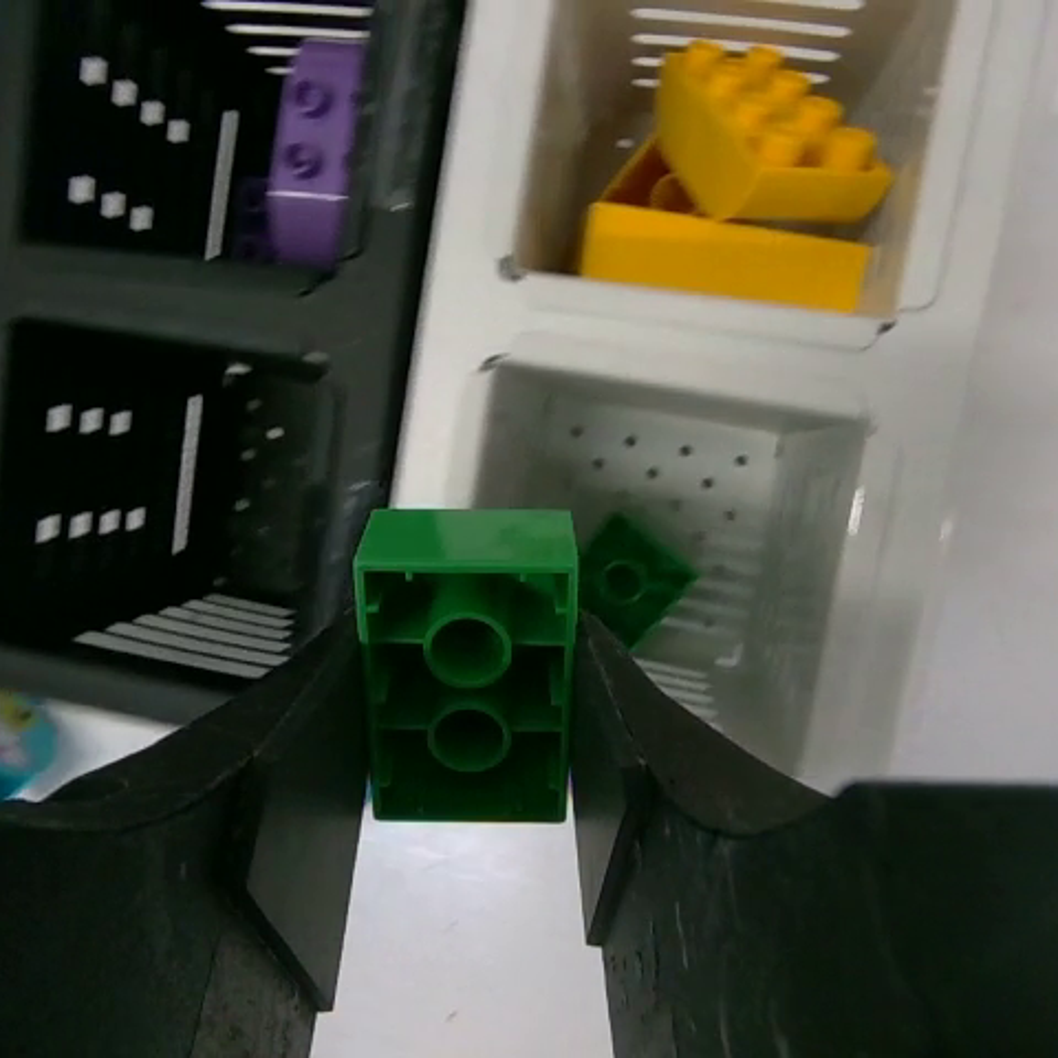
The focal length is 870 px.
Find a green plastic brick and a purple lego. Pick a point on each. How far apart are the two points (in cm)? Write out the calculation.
Green plastic brick: pixel (468, 594), depth ≈ 12.7 cm
Purple lego: pixel (311, 170), depth ≈ 22.5 cm
Offset in the image plane ≈ 11.2 cm
Depth offset = 22.5 - 12.7 = 9.8 cm
Distance = sqrt(offset in the image plane^2 + depth offset^2) = sqrt(11.2^2 + 9.8^2) = 14.9 cm
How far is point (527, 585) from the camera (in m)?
0.13
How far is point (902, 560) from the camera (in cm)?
16.5
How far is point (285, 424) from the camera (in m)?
0.30
